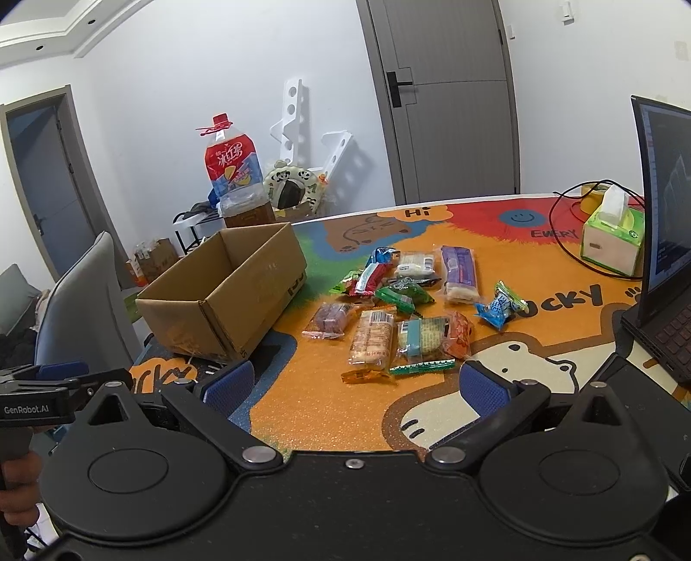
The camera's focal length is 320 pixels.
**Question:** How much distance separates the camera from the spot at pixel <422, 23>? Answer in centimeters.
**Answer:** approx. 143 centimeters

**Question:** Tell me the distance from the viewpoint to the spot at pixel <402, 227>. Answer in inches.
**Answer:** approx. 24 inches

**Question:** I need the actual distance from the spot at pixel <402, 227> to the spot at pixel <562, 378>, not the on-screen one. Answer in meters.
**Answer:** approx. 0.42 meters

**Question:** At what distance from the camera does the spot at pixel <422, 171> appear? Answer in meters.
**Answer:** approx. 1.97 meters

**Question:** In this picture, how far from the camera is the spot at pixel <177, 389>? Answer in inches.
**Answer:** approx. 3 inches

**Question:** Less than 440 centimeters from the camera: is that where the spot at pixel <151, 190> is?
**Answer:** yes

